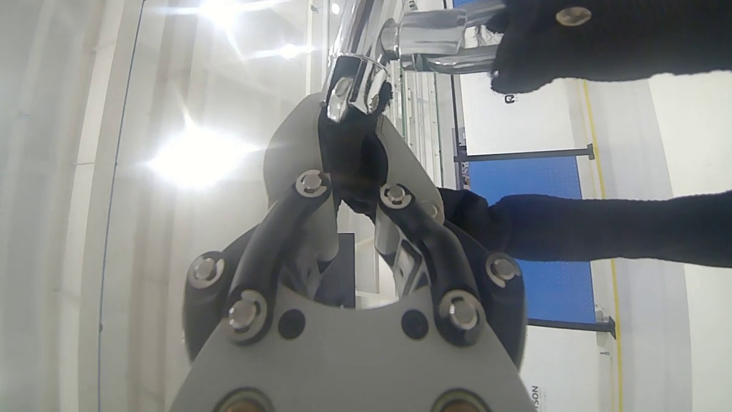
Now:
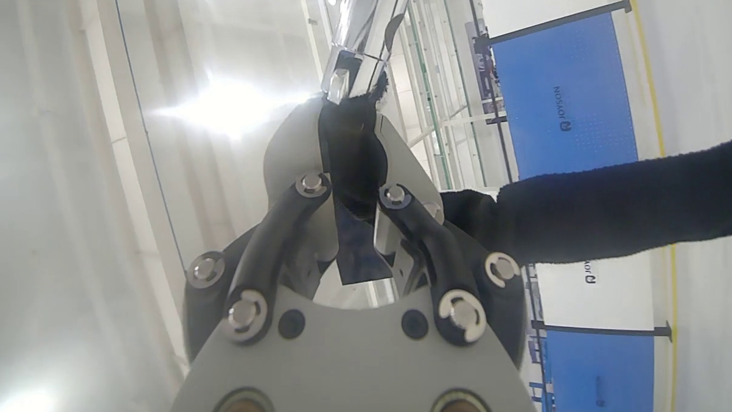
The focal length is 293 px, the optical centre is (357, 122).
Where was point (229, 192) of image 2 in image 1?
[177, 244]
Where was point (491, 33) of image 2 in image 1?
[469, 151]
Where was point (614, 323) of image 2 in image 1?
out of view
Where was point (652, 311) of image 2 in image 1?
out of view
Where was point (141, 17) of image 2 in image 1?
[154, 53]
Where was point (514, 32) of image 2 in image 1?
[491, 155]
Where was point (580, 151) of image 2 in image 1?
[538, 282]
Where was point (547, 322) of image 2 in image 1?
out of view
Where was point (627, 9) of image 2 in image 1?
[591, 156]
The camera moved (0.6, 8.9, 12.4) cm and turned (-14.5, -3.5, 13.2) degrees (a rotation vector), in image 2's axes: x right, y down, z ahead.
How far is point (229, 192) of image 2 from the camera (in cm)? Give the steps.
Same point in image 1: (177, 244)
Lens distortion: small
Without the rotation = (177, 244) rotated by (14.5, 3.5, -13.2) degrees = (234, 193)
Parallax in x = 234 - 229 = 5 px, too small to triangulate
Depth ≈ 415.6 cm
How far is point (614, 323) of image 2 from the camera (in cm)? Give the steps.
Same point in image 1: out of view, so can't triangulate
Depth ≈ 251.7 cm
